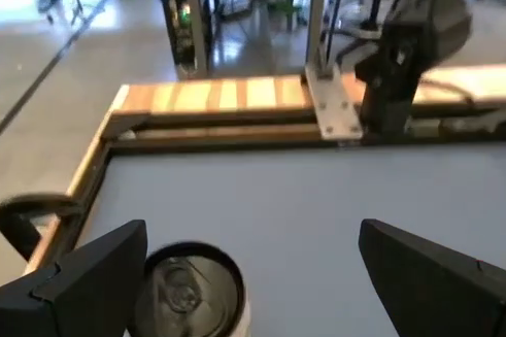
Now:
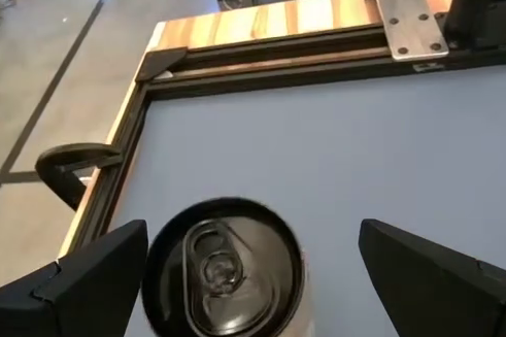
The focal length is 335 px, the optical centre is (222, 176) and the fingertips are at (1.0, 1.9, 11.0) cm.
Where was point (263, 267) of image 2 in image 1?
[216, 294]
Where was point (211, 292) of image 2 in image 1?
[176, 310]
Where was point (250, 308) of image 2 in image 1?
[205, 323]
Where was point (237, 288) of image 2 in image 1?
[196, 308]
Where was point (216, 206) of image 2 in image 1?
[181, 248]
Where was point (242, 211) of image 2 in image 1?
[201, 252]
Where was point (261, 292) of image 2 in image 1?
[213, 312]
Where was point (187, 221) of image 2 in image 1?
[159, 257]
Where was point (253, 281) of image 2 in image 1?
[208, 304]
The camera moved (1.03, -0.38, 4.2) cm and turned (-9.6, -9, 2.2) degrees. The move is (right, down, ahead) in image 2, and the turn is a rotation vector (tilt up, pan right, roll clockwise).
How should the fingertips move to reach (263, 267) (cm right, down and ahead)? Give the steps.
Same point in image 1: (216, 294)
Lens distortion: small
With the camera's turn undone = (216, 294) rotated by (9.6, 9, -2.2) degrees = (272, 234)
Parallax in y = 234 - 267 = -33 px
Pixels from centre = 234 - 176 = 58 px
Depth = (focal length * move down - pixels from centre * move ahead) / parallax = (335 * (-0.38) - 58 * 4.2) / (-33) = (-127.3 - 243.6) / (-33) = -370.9 / (-33) = 11.2 cm
Right of the camera = (x - centre x) * depth / focal length = (263 - 222) * 11.2 / 335 = 1.4 cm
Down from the camera = (y - centre y) * depth / focal length = (267 - 176) * 11.2 / 335 = 3.0 cm
Offset = (right, down, depth) - fingertips = (1.4, 3.0, 11.2) - (1.0, 1.9, 11.0) = (0.4, 1.1, 0.2) cm
Between the fingers? maybe
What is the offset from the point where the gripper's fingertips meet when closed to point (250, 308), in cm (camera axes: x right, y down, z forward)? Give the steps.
Same point in image 1: (205, 323)
Lens distortion: small
With the camera's turn undone = (205, 323) rotated by (9.6, 9, -2.2) degrees = (262, 260)
Parallax in y = 260 - 308 = -48 px
Pixels from centre = 260 - 176 = 84 px
Depth = (focal length * move down - pixels from centre * move ahead) / parallax = (335 * (-0.38) - 84 * 4.2) / (-48) = (-127.3 - 352.8) / (-48) = -480.1 / (-48) = 10.0 cm
Right of the camera = (x - centre x) * depth / focal length = (250 - 222) * 10.0 / 335 = 0.8 cm
Down from the camera = (y - centre y) * depth / focal length = (308 - 176) * 10.0 / 335 = 3.9 cm
Offset = (right, down, depth) - fingertips = (0.8, 3.9, 10.0) - (1.0, 1.9, 11.0) = (-0.2, 2.0, -1.0) cm
Between the fingers? maybe
